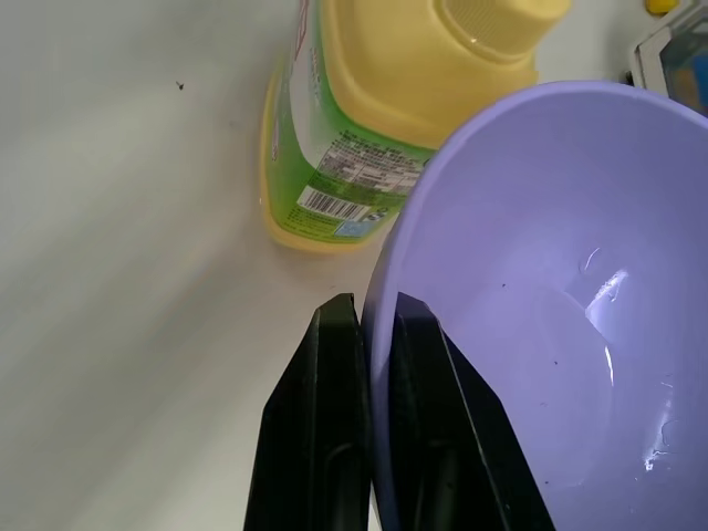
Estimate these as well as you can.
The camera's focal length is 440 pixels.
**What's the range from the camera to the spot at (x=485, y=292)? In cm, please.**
Looks like 13 cm.

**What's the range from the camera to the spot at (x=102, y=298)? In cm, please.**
Looks like 23 cm.

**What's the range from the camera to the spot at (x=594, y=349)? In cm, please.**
Looks like 14 cm.

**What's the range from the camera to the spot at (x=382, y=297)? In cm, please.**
Looks like 7 cm.

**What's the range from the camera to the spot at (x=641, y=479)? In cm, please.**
Looks like 13 cm.

